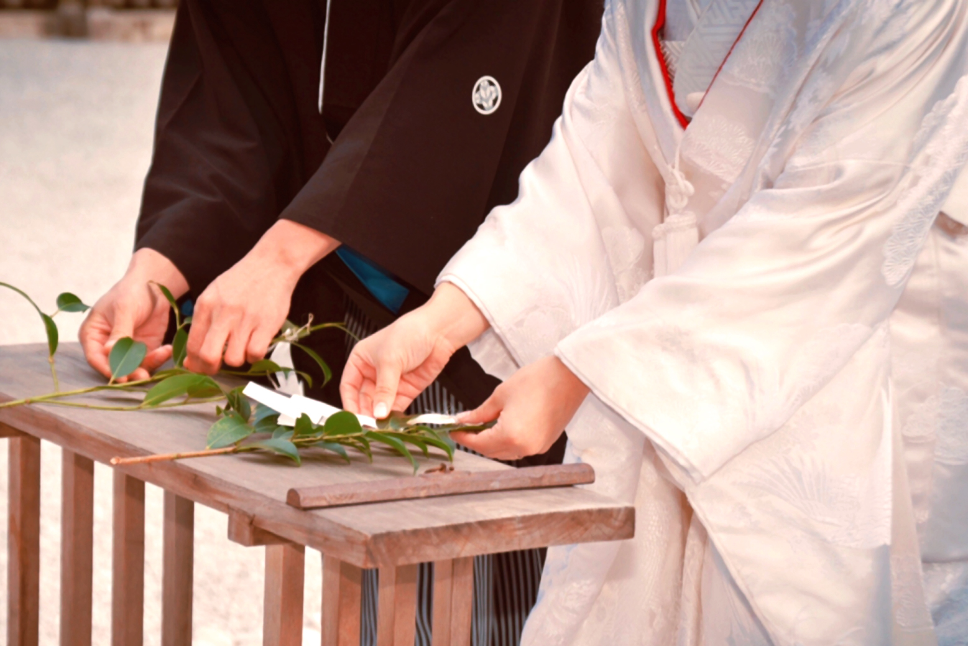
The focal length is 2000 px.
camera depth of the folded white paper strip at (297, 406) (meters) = 2.20
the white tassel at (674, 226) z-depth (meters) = 2.28
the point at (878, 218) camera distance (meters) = 2.06
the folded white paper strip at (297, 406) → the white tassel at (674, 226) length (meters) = 0.48
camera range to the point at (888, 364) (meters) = 2.14
